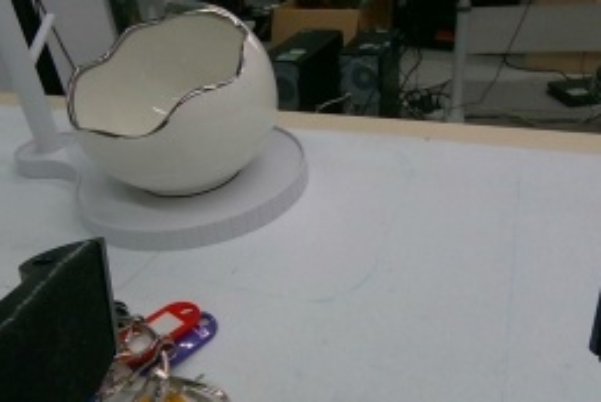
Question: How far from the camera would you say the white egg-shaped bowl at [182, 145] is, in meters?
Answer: Roughly 0.288 meters.

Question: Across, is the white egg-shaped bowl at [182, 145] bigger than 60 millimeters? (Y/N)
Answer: Y

